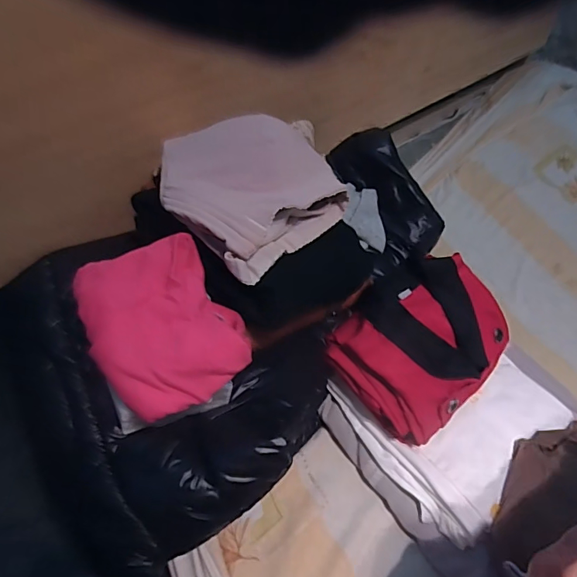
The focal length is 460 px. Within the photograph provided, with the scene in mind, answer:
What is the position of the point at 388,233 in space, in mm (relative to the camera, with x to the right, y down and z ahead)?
(132, -72, 601)

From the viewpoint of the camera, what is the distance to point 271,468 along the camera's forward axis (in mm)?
359

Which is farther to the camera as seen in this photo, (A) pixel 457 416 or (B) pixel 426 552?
(A) pixel 457 416

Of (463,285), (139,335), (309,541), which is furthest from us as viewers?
(463,285)

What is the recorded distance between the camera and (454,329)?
0.52m

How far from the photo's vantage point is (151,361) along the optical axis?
13.17 inches

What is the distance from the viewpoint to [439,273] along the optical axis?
532mm

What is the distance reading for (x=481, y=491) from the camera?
1.577ft

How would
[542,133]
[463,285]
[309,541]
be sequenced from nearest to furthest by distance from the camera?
[309,541]
[463,285]
[542,133]

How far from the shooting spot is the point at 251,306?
40.4cm

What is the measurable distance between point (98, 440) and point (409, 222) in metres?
0.44

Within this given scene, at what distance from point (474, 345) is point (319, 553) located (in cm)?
27.4

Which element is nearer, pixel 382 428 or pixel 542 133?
pixel 382 428

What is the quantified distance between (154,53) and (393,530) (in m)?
0.54

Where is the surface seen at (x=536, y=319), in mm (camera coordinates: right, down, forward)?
(386, 48, 711)

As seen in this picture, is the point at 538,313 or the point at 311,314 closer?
the point at 311,314

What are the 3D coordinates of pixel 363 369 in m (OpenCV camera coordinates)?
(0.078, 0.084, 0.476)

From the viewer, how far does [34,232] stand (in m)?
0.47

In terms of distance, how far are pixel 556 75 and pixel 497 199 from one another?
1.473 feet

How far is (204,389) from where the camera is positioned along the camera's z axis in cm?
34.7

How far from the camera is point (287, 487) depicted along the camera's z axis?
493 millimetres

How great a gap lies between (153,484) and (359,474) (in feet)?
0.83

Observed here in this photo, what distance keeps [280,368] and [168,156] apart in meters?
0.23
